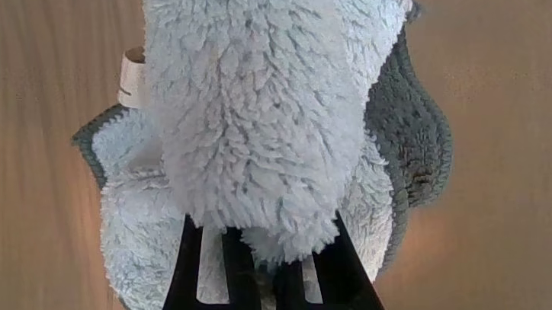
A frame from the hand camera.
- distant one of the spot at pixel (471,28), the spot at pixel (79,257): spot at pixel (79,257)
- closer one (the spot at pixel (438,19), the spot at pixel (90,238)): spot at pixel (438,19)
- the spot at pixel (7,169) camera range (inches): 12.6
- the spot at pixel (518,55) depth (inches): 11.8
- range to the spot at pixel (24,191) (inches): 13.0
